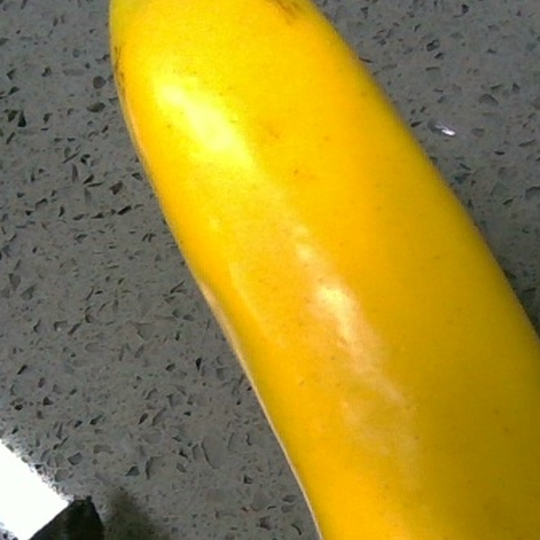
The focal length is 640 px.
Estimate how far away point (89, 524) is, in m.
0.094
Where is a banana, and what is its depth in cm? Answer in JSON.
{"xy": [421, 415], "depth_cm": 7.3}
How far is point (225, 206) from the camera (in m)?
0.080
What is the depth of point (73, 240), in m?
0.123
